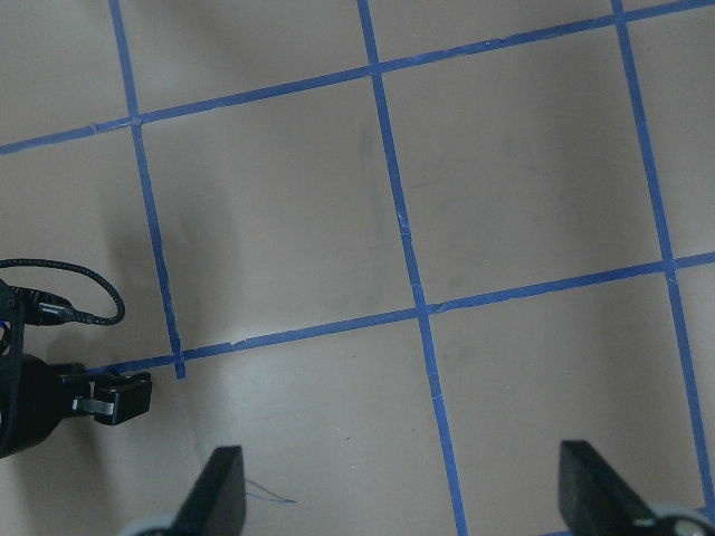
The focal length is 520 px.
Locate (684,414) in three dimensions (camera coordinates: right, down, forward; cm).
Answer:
(30.9, 14.0, 49.3)

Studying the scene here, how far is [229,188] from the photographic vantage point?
51.0 centimetres

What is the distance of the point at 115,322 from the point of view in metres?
0.510

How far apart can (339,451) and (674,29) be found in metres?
0.516

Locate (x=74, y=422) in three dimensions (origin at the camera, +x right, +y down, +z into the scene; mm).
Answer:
(-287, 156, 522)

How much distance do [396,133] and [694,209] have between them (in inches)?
11.46

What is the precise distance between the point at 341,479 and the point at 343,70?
0.399m

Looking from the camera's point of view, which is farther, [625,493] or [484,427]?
[484,427]

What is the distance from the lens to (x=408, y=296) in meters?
0.504

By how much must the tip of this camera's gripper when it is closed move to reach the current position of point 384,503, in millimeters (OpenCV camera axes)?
(13, 172, 348)

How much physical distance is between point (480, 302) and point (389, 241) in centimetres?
10.6

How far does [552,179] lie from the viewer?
0.495m

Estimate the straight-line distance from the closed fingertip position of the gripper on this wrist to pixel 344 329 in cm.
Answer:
34.8

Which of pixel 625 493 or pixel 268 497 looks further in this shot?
pixel 268 497

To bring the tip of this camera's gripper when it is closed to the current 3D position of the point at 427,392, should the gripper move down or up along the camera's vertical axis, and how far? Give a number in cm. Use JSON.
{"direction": "down", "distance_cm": 6.3}

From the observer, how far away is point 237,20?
0.507 meters

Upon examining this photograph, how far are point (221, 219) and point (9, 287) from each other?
191mm

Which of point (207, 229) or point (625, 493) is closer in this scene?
point (625, 493)

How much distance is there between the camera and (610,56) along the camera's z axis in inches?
19.33

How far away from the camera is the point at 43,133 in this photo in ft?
1.701

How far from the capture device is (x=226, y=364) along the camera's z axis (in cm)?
51.3

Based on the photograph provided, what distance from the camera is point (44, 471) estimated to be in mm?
524

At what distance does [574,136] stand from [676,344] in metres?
0.220

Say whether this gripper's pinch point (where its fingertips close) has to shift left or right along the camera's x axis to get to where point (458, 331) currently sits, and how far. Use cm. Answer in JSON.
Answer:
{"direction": "right", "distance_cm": 8.4}

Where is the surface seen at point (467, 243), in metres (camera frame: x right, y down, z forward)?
(0.104, -0.023, 0.500)
